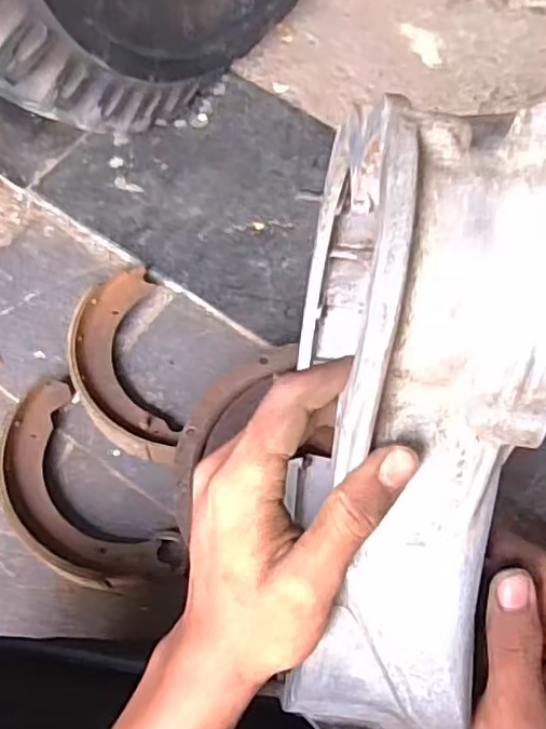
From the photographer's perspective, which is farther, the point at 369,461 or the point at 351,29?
the point at 351,29

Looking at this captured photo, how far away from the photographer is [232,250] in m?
0.798

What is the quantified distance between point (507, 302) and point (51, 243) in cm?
66.8

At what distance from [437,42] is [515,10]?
0.415 ft

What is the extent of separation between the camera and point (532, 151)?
0.787 ft

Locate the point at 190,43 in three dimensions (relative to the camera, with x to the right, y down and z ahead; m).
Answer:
(-0.088, -0.321, 0.788)

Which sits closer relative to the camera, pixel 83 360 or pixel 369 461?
pixel 369 461

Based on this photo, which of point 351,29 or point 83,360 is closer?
point 83,360

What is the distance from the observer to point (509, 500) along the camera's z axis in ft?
2.110

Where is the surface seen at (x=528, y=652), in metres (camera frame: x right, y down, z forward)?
(0.109, 0.125, 0.274)

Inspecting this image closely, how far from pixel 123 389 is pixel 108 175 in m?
0.281

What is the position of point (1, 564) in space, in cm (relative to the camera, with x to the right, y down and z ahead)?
(-25.7, 19.4, 61.5)

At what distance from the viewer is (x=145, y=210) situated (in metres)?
0.816

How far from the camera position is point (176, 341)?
0.741 metres

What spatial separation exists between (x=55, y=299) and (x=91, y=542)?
0.943 ft

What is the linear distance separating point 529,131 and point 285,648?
0.664 feet

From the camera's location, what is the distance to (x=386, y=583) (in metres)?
0.265

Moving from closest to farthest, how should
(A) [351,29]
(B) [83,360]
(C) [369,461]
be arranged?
1. (C) [369,461]
2. (B) [83,360]
3. (A) [351,29]

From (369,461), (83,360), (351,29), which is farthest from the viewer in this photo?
(351,29)

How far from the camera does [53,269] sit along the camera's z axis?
78.7 centimetres

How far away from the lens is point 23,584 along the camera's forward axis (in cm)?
60.0

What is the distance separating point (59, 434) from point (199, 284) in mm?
224

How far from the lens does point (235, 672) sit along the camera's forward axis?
0.264 meters
